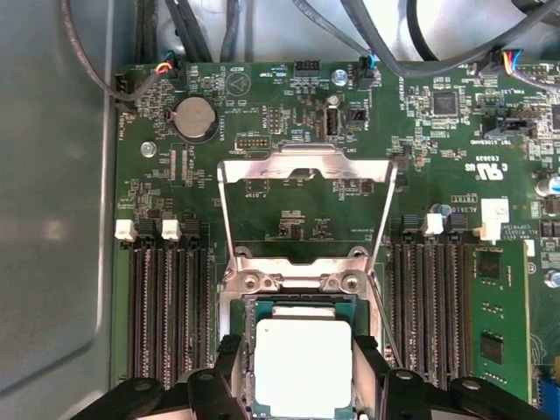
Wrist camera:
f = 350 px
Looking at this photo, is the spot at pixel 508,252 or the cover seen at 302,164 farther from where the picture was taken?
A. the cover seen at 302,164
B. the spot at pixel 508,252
A
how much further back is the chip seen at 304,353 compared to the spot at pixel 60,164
0.023 m
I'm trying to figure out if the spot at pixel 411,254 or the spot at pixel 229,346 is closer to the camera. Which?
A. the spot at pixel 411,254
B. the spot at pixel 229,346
B
